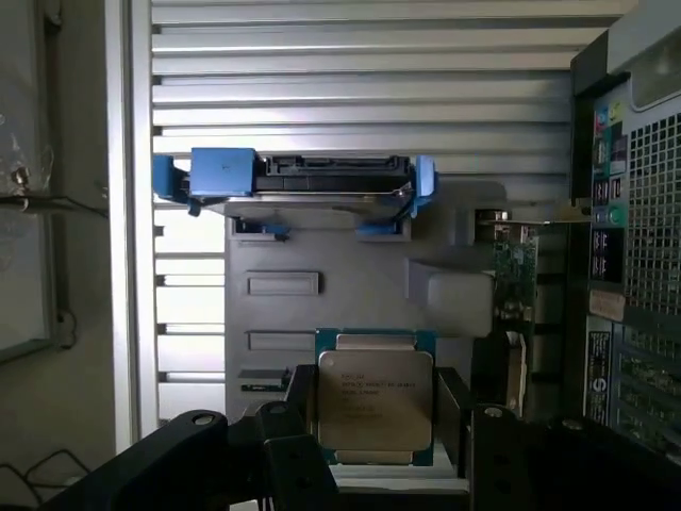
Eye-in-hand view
**Question:** distance from camera to the cpu at (376, 400)? Report lengths in inches.
**Answer:** 5.3 inches

**Question:** distance from camera to the green expansion card at (514, 266)? Report lengths in inches.
**Answer:** 10.5 inches

**Question:** distance from camera to the grey holder at (318, 286)? Report lengths in inches.
**Answer:** 12.8 inches

